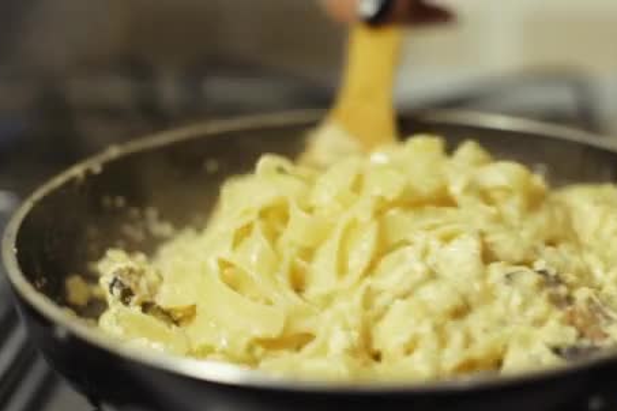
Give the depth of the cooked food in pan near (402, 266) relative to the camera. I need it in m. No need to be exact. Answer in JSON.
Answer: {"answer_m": 0.57}
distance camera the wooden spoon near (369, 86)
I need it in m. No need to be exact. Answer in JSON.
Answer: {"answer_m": 0.72}
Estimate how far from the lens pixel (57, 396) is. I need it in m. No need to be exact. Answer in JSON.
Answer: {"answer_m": 0.63}
